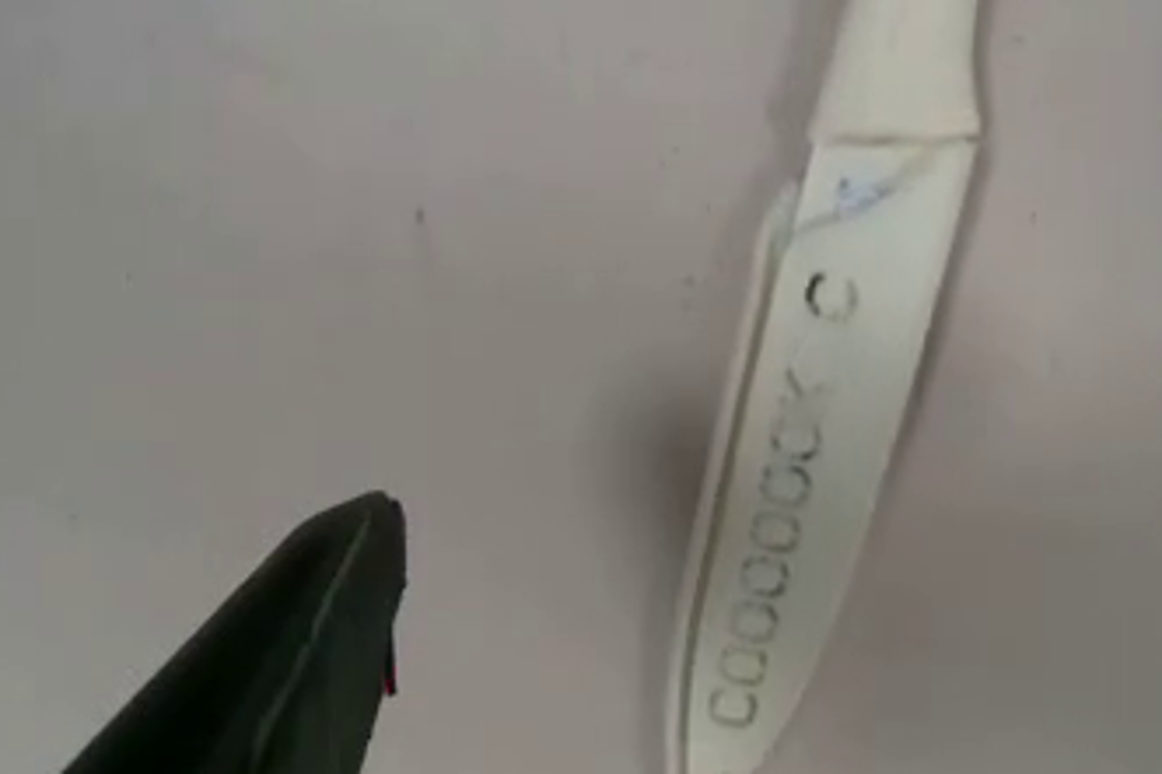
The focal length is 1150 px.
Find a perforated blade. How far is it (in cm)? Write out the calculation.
Pixel: (817, 460)
Edges: (720, 462), (876, 501)
Apparent span = sqrt((876 - 720)^2 + (501 - 462)^2) = 161 px
Actual span: about 2.4 cm
Depth = focal length * actual span / apparent span = 1150 * 2.4 / 161 = 17.1 cm
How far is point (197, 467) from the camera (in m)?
0.172
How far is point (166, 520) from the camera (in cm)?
17.3
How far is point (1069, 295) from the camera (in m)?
0.166
